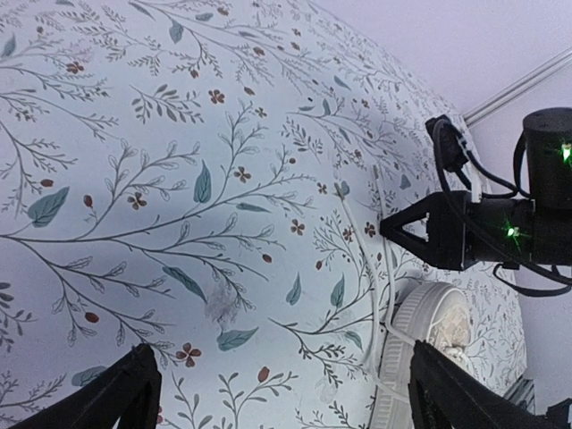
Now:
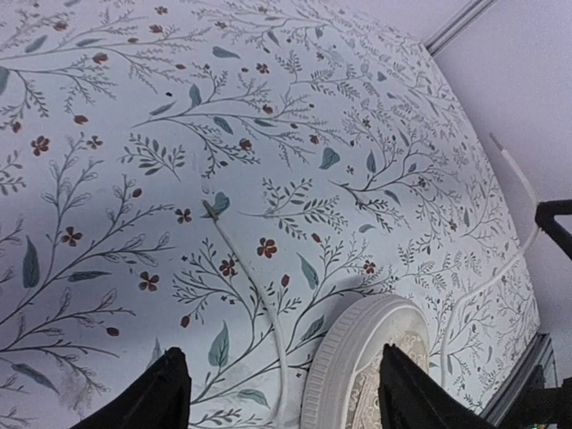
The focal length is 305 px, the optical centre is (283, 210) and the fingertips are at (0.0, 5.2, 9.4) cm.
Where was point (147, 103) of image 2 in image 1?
[296, 99]
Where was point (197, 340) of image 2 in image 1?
[325, 281]
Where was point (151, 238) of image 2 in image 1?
[301, 196]
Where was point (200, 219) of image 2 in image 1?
[332, 195]
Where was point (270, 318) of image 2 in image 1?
[370, 280]
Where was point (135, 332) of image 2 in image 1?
[284, 263]
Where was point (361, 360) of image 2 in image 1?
[435, 317]
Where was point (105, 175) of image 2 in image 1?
[270, 139]
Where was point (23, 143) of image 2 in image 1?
[201, 88]
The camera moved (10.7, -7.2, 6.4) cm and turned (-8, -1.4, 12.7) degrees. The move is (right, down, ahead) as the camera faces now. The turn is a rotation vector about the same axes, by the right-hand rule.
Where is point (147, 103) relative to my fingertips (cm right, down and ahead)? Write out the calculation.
Match in image 1: (296, 99)
Lens distortion: too large to triangulate
Depth ≈ 23.3 cm
Right of the camera ≈ -11.6 cm
Down from the camera ≈ -9.2 cm
Offset = (right, down, depth) − fingertips = (-11.6, -9.2, 23.3) − (0.0, 5.2, 9.4) = (-11.6, -14.4, 13.9) cm
Is that point where the fingertips would close? no
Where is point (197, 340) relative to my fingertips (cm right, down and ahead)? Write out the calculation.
Match in image 1: (325, 281)
Lens distortion: too large to triangulate
Depth ≈ 18.7 cm
Right of the camera ≈ -5.8 cm
Down from the camera ≈ 8.7 cm
Offset = (right, down, depth) − fingertips = (-5.8, 8.7, 18.7) − (0.0, 5.2, 9.4) = (-5.8, 3.5, 9.3) cm
Is that point where the fingertips would close? no
